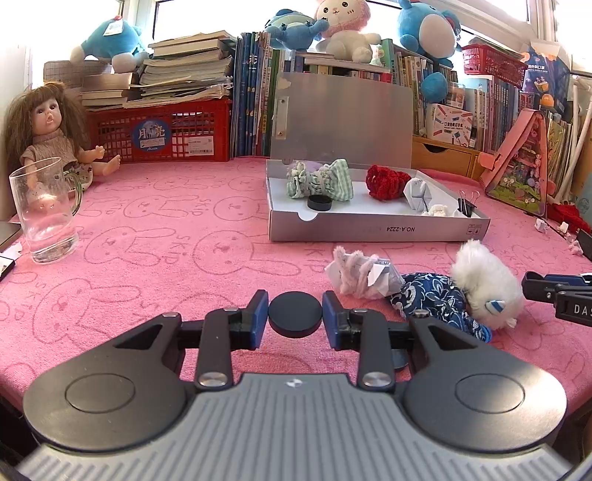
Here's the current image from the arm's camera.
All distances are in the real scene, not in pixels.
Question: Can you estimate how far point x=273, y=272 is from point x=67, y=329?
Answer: ~18.7 cm

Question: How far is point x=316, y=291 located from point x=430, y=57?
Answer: ~71.7 cm

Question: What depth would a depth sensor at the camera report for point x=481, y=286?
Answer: ~17.2 cm

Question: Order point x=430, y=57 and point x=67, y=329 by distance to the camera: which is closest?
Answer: point x=67, y=329

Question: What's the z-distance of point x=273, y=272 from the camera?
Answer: ~24.5 cm

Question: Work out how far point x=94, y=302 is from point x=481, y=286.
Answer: ~30.7 cm

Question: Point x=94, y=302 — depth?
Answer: ~18.0 cm

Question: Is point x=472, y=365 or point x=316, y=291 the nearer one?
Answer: point x=472, y=365

